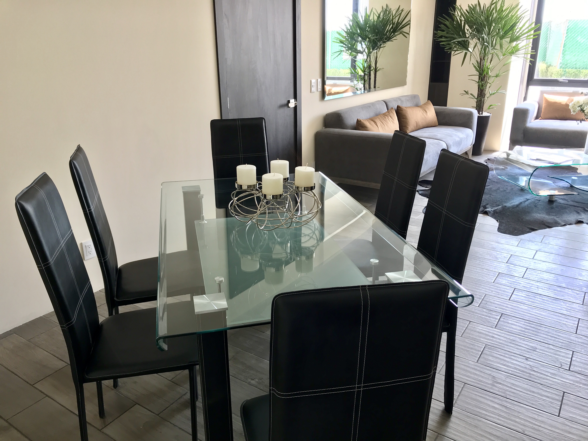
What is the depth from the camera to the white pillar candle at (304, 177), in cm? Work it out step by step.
Opposite edges: (306, 165), (306, 187)
Physical span across the view ≈ 8.2 cm
Apparent span = 187 - 165 = 22 px
Focal length ≈ 480 px
Distance from the camera = focal length * physical span / apparent span = 480 * 8.2 / 22 = 178.9 cm
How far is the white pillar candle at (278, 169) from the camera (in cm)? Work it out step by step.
Opposite edges: (283, 160), (283, 179)
Physical span across the view ≈ 7.8 cm
Apparent span = 179 - 160 = 19 px
Distance from the camera = focal length * physical span / apparent span = 480 * 7.8 / 19 = 197.1 cm
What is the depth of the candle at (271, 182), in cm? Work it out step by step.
Opposite edges: (272, 172), (272, 195)
Physical span across the view ≈ 8.2 cm
Apparent span = 195 - 172 = 23 px
Distance from the camera = focal length * physical span / apparent span = 480 * 8.2 / 23 = 171.1 cm
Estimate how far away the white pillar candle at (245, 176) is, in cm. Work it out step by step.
Opposite edges: (246, 164), (246, 185)
Physical span across the view ≈ 8.6 cm
Apparent span = 185 - 164 = 21 px
Distance from the camera = focal length * physical span / apparent span = 480 * 8.6 / 21 = 196.6 cm
